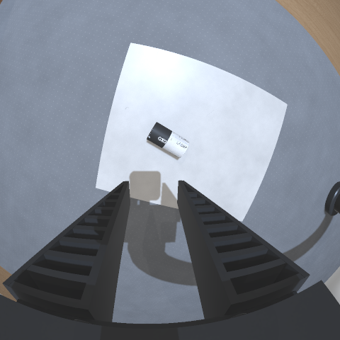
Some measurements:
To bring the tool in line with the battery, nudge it right.
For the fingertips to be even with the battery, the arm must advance 9.9 cm.
